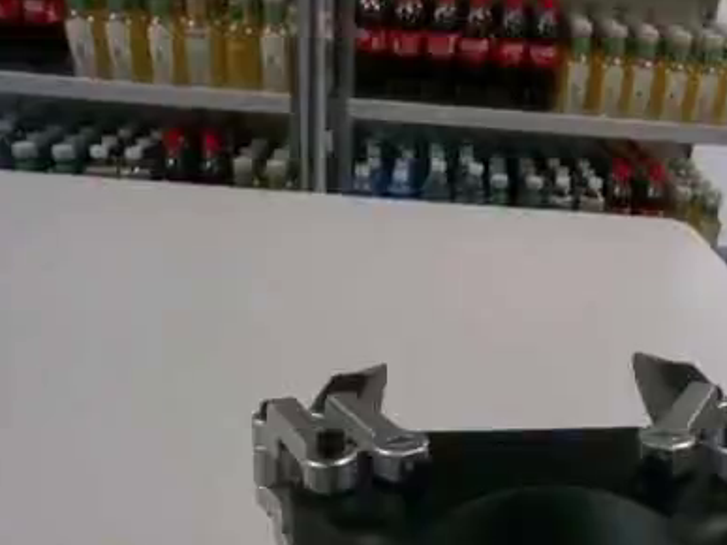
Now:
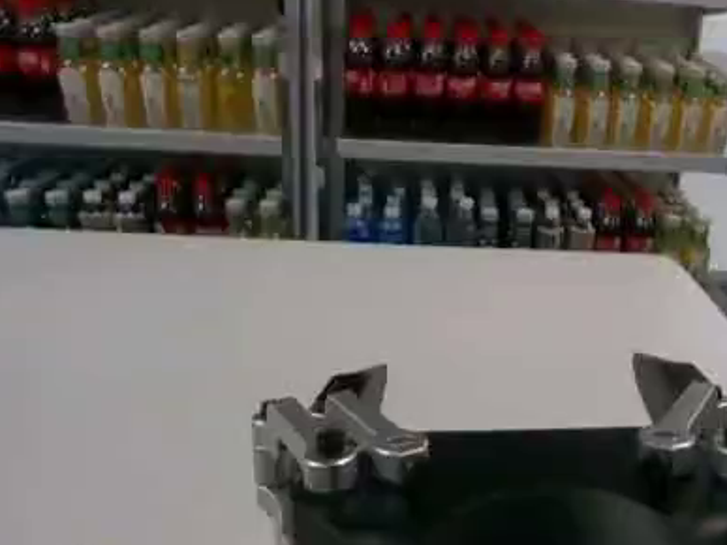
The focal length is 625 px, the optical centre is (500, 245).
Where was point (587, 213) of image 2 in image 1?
[597, 182]
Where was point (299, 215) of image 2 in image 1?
[307, 175]
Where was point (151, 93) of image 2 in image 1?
[158, 46]
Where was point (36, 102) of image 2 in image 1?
[42, 53]
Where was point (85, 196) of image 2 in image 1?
[92, 151]
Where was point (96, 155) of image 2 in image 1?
[102, 109]
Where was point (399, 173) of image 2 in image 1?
[408, 136]
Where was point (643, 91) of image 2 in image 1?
[659, 58]
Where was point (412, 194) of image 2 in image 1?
[421, 158]
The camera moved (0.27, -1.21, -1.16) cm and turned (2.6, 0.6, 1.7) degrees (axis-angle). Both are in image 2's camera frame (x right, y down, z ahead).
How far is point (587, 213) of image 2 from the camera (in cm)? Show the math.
In image 1: (597, 182)
Lens distortion: small
Without the rotation = (597, 182) rotated by (-2.6, -0.6, -1.7) degrees = (588, 208)
Shift in y = 208 - 213 = -5 px, too small to triangulate
Estimated depth ≈ 141.9 cm
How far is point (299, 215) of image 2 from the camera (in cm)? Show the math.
In image 1: (307, 175)
Lens distortion: small
Without the rotation = (307, 175) rotated by (-2.6, -0.6, -1.7) degrees = (299, 209)
Shift in y = 209 - 215 = -6 px, too small to triangulate
Estimated depth ≈ 126.2 cm
